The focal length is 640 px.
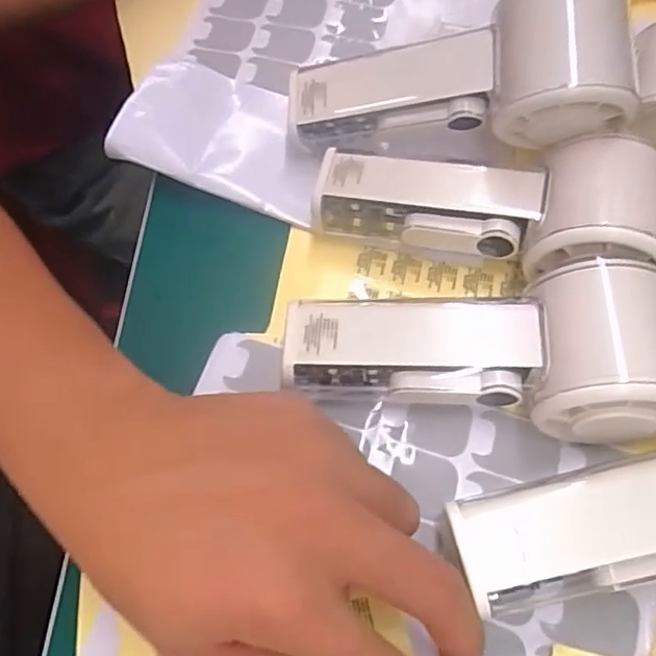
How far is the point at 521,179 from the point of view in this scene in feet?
0.953

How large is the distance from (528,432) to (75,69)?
0.438 meters

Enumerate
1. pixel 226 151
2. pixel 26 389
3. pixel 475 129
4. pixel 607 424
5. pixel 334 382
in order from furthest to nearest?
pixel 226 151 → pixel 475 129 → pixel 334 382 → pixel 607 424 → pixel 26 389

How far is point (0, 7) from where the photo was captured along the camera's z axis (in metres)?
0.417

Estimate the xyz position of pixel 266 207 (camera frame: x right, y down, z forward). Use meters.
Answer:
(-0.031, -0.060, 0.312)

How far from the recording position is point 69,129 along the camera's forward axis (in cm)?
52.8

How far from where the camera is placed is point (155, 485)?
0.185 m

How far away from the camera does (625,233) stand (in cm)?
24.7

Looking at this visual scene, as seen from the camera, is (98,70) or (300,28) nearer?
(300,28)

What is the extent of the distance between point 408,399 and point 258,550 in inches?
4.04

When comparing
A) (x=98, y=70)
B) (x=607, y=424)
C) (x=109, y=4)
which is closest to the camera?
(x=607, y=424)

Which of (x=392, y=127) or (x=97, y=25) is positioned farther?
(x=97, y=25)

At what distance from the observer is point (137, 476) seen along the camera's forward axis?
7.34 inches

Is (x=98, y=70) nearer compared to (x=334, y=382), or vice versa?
(x=334, y=382)

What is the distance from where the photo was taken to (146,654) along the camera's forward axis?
0.233m

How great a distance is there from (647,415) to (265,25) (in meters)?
0.292

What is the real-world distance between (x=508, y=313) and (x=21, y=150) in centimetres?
46.8

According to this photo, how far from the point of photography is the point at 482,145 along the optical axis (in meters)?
0.300

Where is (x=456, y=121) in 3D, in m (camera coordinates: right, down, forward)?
(0.059, -0.095, 0.292)

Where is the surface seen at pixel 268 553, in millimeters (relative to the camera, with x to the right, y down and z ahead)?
(-17, 63, 178)

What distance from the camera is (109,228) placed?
23.81 inches

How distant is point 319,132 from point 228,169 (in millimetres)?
51

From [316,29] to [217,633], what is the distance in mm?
318
